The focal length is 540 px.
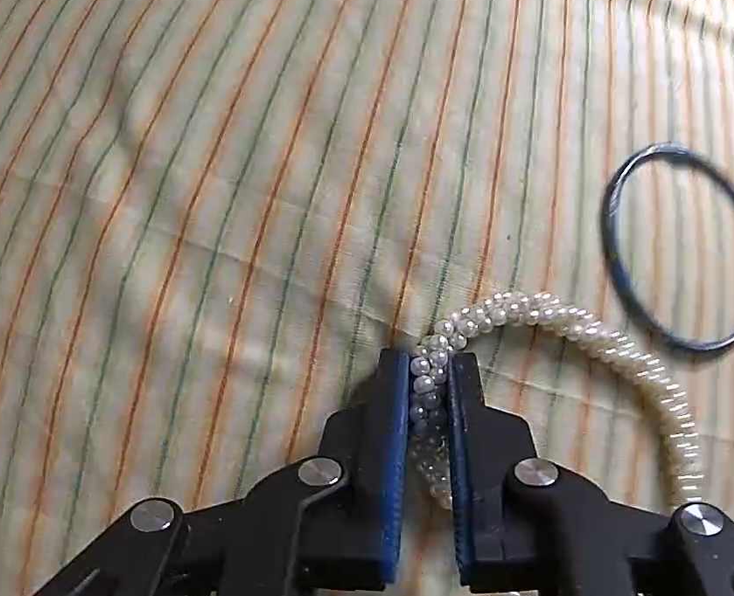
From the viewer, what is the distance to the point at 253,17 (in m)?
0.14

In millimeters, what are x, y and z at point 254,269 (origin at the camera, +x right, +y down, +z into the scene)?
(-27, -6, 126)

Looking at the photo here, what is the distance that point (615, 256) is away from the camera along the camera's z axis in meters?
0.14

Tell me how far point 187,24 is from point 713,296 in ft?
0.60

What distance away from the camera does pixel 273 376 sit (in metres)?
0.12

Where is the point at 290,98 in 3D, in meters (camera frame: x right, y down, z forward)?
(-0.021, -0.053, 0.137)

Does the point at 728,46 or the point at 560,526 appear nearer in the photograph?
the point at 560,526

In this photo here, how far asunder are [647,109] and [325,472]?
156 millimetres

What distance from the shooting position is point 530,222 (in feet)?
0.46

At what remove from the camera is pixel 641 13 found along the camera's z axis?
16.8cm

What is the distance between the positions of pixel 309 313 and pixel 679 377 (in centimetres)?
10.7

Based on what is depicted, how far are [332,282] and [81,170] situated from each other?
7.2 centimetres

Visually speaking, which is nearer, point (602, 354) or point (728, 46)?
point (602, 354)

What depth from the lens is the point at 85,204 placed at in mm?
121

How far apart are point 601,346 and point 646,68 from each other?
0.11 metres

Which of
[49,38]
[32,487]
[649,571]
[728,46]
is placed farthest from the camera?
[728,46]

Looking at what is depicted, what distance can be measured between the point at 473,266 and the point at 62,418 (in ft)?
0.36

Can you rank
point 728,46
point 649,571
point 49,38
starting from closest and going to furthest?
point 649,571, point 49,38, point 728,46

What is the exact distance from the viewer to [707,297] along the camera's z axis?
0.15 m

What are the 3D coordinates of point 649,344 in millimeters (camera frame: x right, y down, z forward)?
(80, 15, 140)

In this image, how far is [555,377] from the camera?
13.3 centimetres

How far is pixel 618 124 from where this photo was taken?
0.15m

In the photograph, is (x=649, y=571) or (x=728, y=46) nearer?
(x=649, y=571)
